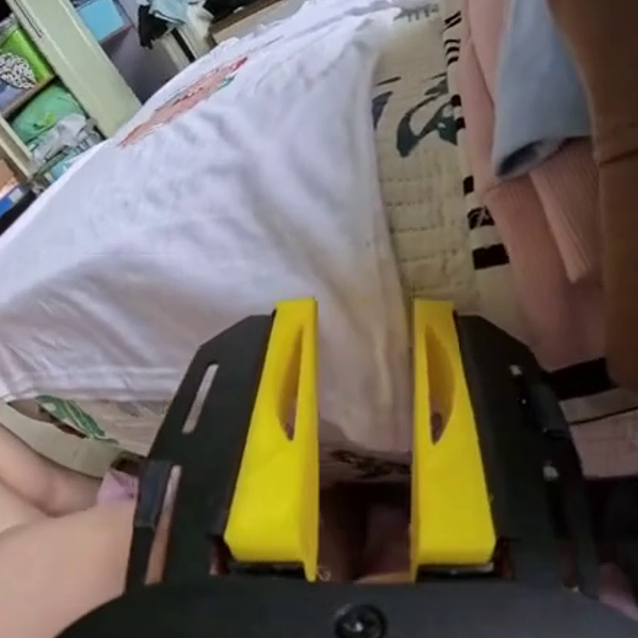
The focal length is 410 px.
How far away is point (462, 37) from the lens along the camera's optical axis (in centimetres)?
23.1

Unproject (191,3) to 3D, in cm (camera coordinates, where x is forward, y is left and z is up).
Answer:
(180.4, 75.1, 170.4)

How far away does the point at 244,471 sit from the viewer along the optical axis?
7.3cm

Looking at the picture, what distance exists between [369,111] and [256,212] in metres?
0.09

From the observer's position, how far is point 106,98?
2.28 m

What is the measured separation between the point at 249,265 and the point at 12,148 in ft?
8.30

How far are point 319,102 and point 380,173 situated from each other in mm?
88

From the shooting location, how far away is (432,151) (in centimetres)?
19.2

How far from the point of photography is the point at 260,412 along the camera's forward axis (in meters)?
0.08

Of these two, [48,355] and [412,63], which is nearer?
[412,63]

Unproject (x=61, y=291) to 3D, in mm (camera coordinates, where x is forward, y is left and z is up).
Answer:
(309, 216, 22)

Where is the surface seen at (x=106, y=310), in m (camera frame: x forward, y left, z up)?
(0.294, 0.163, 0.006)

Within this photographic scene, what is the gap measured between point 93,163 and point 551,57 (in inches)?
23.68

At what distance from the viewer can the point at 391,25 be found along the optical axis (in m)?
0.35

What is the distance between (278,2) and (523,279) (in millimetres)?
2192

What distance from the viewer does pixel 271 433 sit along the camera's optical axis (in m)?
0.08

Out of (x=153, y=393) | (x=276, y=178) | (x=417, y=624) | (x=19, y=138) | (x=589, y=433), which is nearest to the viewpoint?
(x=417, y=624)

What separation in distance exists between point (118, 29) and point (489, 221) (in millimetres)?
3335

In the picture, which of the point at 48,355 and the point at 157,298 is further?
the point at 48,355

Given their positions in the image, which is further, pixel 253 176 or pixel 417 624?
pixel 253 176

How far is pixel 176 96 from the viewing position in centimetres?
56.6

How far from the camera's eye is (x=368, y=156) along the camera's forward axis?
206 millimetres

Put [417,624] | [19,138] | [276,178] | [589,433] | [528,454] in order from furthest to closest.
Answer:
[19,138] → [276,178] → [589,433] → [528,454] → [417,624]
